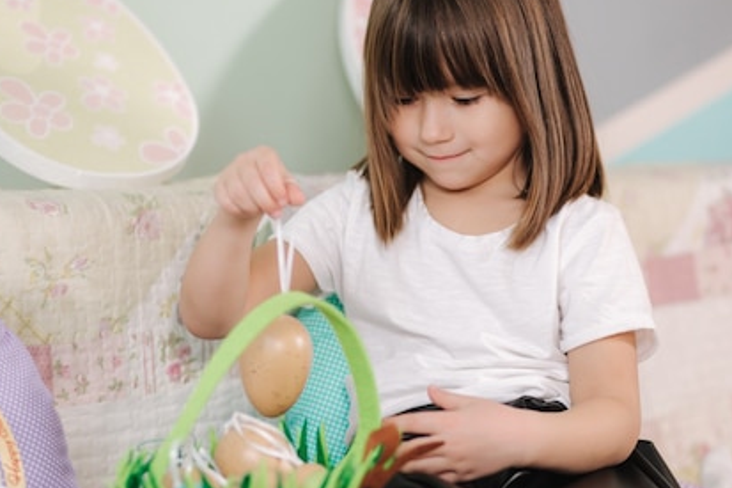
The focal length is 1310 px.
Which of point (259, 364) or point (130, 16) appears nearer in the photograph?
point (259, 364)

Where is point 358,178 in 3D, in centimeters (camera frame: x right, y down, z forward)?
(-1, -7, 138)

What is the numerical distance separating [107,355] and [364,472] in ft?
1.64

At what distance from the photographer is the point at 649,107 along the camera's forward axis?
211 centimetres

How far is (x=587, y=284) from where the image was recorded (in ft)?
4.05

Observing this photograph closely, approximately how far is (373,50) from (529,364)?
333mm

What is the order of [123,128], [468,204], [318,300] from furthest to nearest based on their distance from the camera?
[123,128]
[468,204]
[318,300]

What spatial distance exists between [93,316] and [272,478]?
19.3 inches

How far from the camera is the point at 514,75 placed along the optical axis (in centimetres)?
123

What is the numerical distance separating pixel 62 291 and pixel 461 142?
439mm

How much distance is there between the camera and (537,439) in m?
1.10

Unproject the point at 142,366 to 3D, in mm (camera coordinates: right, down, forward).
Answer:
(-237, 130, 1385)

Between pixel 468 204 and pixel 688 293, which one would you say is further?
pixel 688 293

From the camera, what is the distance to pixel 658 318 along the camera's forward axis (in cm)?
169

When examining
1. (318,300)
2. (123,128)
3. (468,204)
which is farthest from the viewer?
(123,128)

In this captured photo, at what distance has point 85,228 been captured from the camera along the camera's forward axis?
4.44 feet

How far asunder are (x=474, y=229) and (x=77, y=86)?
0.55m

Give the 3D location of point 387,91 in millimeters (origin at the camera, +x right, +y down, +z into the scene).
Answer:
(20, -143, 1236)

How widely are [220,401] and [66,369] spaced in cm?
17

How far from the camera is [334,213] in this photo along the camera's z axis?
4.44 ft

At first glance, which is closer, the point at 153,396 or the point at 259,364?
the point at 259,364

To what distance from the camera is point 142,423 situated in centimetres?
137

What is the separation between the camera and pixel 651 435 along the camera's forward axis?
5.42ft
